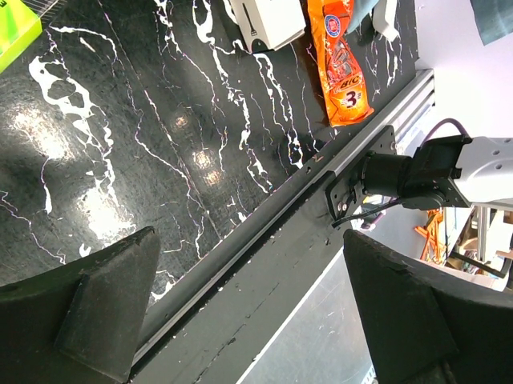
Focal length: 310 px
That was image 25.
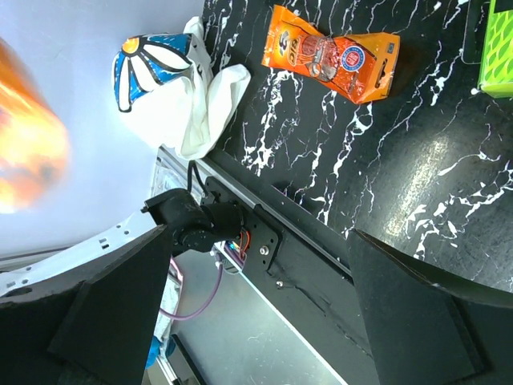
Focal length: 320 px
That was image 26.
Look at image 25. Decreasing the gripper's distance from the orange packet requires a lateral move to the right.
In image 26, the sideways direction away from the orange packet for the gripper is left.
